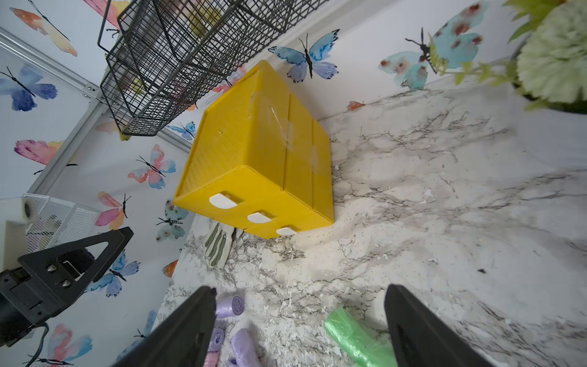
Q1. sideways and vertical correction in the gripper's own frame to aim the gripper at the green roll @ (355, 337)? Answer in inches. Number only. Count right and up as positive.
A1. (3.1, -8.1)

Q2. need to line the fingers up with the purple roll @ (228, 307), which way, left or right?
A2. left

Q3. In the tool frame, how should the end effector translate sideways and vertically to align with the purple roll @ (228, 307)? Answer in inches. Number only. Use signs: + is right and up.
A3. (-5.6, -12.7)

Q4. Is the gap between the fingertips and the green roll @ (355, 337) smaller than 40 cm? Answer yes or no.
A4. yes

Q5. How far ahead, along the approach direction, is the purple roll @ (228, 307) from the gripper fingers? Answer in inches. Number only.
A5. 8.4

